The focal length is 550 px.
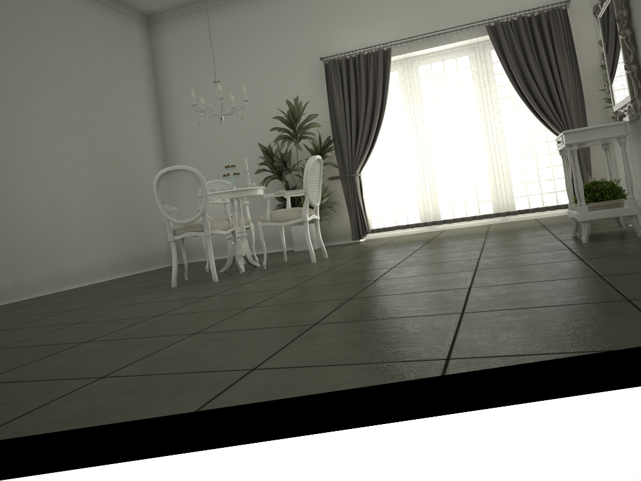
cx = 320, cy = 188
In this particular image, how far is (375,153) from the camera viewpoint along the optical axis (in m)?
7.72

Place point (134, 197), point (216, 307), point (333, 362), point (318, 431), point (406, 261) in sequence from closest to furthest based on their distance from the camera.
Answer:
point (318, 431) → point (333, 362) → point (216, 307) → point (406, 261) → point (134, 197)

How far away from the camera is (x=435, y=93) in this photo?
24.5 feet

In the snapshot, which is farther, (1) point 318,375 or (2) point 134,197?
(2) point 134,197

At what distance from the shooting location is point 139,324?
303 centimetres

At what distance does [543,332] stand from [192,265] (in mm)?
6554

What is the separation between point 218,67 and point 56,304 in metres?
4.73

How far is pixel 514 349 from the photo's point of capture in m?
1.58

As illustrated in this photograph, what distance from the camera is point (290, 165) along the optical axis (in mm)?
7436

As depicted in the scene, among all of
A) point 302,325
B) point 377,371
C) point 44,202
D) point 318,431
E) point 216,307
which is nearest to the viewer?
point 318,431

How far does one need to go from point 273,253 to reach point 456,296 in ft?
18.5

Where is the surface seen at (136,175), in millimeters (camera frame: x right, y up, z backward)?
(-2698, 193, -8116)

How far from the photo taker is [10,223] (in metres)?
5.93

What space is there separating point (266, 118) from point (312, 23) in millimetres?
1548

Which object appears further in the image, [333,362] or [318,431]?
[333,362]

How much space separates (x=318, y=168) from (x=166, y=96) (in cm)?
418

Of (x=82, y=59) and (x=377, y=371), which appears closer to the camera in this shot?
(x=377, y=371)

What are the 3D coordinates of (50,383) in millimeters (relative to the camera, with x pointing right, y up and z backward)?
(-959, -693, -1962)

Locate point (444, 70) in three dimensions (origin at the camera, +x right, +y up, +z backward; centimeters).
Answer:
(167, 158, -744)

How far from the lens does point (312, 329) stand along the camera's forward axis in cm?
225

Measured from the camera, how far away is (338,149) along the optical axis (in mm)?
7793

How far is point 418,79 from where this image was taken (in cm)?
756

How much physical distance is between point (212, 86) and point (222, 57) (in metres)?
0.47
